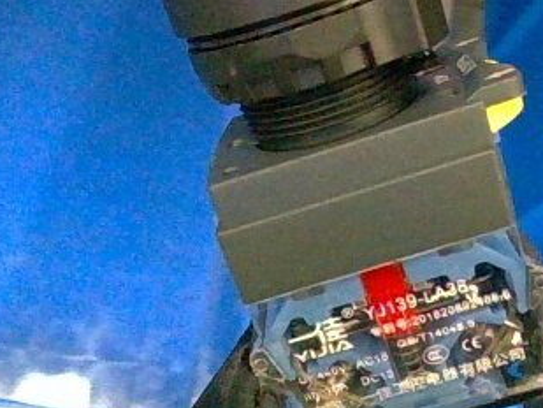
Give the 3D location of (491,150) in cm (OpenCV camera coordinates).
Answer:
(2.4, -0.6, 7.3)

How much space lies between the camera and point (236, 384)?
0.258ft

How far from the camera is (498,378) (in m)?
0.08

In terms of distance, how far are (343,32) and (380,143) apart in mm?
12

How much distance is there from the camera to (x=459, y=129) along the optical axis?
73 millimetres

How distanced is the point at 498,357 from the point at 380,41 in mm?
40

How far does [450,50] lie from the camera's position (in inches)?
3.39

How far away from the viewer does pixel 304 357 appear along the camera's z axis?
83 mm

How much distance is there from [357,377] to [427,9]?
0.142 ft

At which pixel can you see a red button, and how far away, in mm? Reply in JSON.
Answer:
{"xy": [313, 64], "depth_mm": 72}

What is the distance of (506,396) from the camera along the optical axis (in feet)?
0.27

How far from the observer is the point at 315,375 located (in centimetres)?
8.3

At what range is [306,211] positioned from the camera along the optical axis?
7.7 cm

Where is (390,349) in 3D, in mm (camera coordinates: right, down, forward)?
(14, 17, 82)

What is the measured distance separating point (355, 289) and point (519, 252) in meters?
0.02
